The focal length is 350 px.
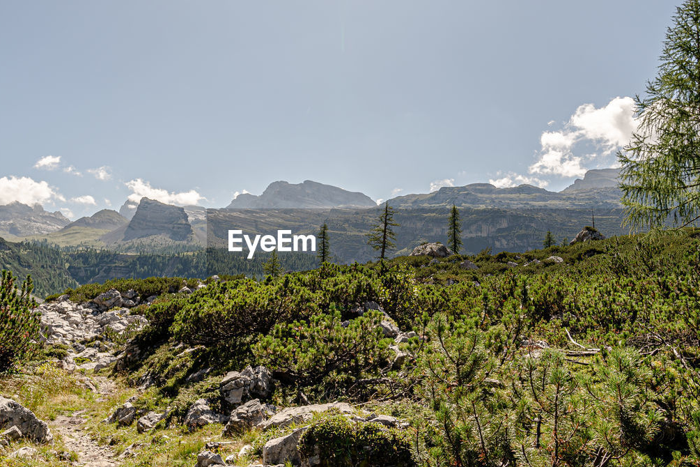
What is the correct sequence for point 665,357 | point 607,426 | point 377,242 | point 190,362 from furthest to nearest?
point 377,242 > point 190,362 > point 665,357 > point 607,426

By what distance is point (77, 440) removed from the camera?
30.6 ft

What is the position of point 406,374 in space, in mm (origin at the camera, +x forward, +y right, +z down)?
(7837, 1240, 3176)

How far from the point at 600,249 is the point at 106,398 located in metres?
36.1

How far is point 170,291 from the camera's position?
3454 cm

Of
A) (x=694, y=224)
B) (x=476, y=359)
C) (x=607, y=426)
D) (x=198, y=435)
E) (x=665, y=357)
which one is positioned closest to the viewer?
(x=607, y=426)

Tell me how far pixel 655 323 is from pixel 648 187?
12.0 metres

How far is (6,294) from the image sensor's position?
12.1 meters

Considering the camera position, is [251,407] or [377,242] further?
[377,242]

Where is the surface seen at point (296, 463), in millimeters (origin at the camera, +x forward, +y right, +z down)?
(5205, -820, 3474)

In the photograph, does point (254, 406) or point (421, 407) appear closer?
point (421, 407)

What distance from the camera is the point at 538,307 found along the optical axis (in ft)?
32.9

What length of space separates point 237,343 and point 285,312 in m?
2.08

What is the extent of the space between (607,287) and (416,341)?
22.1 feet

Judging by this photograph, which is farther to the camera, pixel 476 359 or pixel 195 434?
pixel 195 434

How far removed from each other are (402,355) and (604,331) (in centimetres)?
450

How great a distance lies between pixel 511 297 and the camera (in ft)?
30.0

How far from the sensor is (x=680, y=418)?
4.47 meters

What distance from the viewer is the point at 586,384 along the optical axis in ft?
11.0

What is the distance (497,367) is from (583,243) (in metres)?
38.7

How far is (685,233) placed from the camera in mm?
24280

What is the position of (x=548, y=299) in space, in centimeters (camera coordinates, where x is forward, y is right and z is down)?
(1032, 571, 194)

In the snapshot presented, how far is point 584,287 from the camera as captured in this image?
34.5 ft
